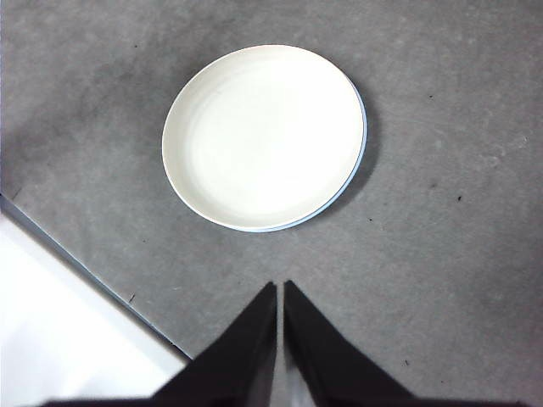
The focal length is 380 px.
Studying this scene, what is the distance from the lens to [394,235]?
1.132ft

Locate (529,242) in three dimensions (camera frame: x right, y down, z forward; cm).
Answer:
(20.8, 3.3, 31.7)

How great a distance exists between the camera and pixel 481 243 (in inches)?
12.82

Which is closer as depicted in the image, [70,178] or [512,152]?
[512,152]

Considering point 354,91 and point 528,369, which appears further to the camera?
point 354,91

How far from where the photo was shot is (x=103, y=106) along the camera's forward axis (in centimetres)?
48.7

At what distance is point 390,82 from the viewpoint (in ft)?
1.30

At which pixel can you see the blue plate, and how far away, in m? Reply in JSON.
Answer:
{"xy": [360, 128], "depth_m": 0.365}

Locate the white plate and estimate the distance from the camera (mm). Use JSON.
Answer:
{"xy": [262, 135], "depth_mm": 407}

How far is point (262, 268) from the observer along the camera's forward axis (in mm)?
370

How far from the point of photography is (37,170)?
0.48 m

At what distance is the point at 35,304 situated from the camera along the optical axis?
417 mm

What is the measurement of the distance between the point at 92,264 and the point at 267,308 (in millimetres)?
376

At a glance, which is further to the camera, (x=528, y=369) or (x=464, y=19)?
(x=464, y=19)

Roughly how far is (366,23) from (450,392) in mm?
373

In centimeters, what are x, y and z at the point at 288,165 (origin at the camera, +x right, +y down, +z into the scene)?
(1.1, -3.7, 38.7)

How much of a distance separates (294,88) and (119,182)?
228 mm

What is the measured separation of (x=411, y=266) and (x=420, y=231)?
32 millimetres

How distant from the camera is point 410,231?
342mm
